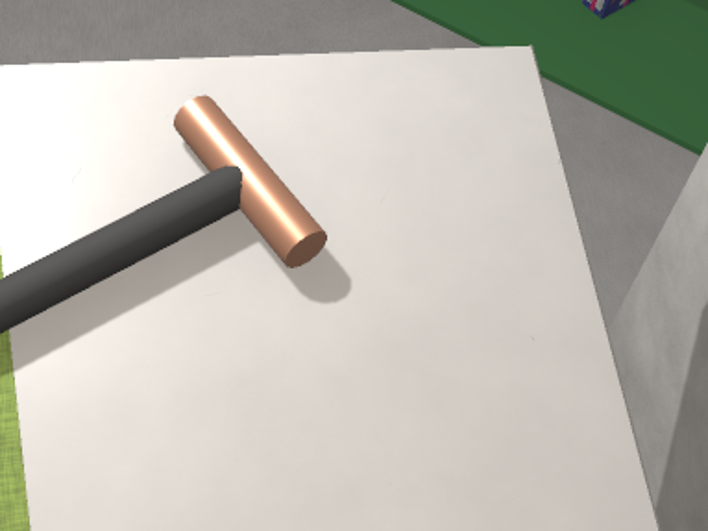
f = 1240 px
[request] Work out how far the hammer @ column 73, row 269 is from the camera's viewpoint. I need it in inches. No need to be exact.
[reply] Approximately 24 inches.
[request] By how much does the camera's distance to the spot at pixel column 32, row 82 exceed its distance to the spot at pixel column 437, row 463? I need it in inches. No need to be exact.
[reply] Approximately 4 inches.
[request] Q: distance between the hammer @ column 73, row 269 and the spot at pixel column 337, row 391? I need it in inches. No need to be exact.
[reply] Straight line: 6 inches.
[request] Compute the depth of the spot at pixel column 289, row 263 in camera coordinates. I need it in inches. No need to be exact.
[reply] The depth is 25 inches.
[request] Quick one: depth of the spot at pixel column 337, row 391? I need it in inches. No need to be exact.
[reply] Depth: 24 inches.
